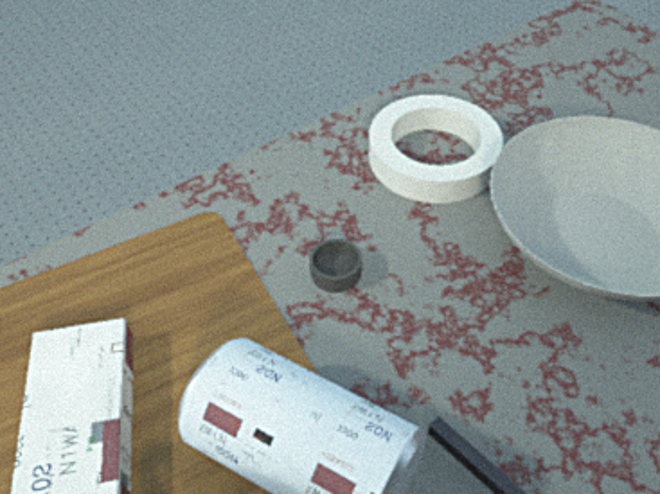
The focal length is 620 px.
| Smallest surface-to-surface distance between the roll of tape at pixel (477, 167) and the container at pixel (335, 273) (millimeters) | 76 |
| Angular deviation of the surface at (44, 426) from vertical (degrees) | 90 |
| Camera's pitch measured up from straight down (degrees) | 41 |
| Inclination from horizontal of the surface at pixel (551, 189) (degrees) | 33 |
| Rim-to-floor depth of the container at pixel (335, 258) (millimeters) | 12 |
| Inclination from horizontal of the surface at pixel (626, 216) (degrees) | 1 |
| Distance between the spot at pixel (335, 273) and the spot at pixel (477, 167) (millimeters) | 146 |
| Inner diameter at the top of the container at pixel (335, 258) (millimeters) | 33 |
